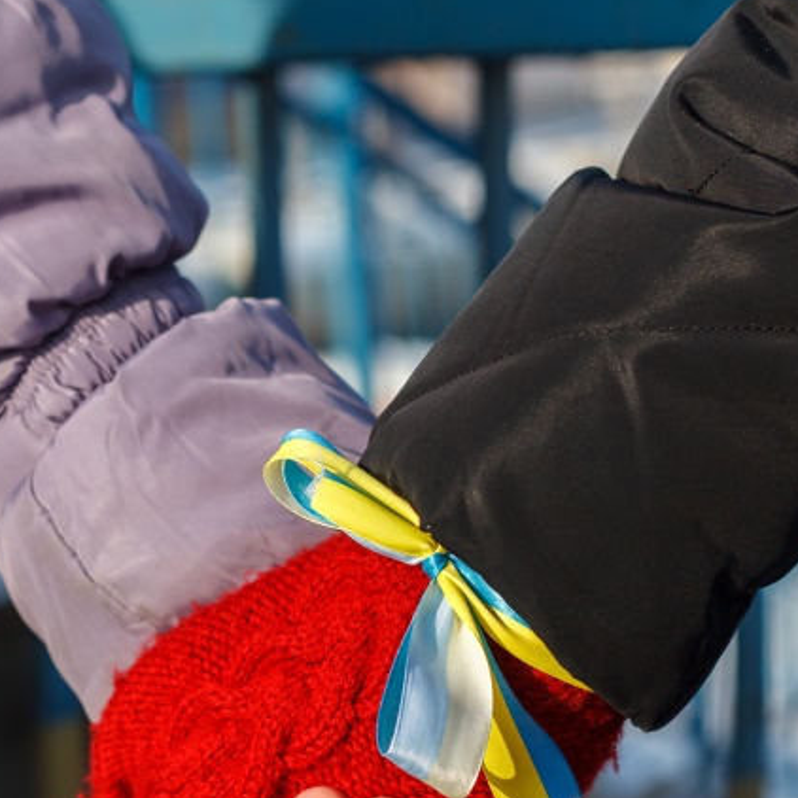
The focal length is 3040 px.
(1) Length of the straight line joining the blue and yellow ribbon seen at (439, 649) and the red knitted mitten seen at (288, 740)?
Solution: 4.4 centimeters
